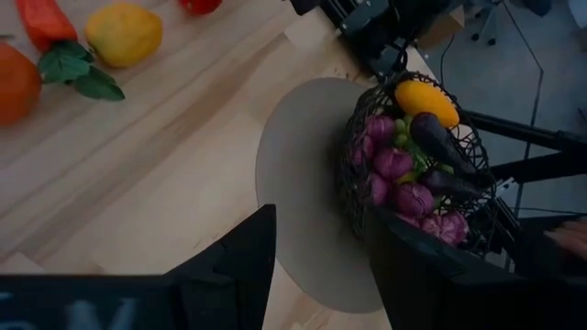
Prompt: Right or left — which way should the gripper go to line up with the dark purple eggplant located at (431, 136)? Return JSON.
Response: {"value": "right"}

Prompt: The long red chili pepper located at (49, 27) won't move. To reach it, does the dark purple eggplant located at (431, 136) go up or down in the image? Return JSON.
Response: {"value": "up"}

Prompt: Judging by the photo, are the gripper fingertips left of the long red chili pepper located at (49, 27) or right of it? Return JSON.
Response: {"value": "right"}

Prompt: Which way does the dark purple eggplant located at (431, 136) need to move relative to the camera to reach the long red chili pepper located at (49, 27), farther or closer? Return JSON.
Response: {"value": "closer"}

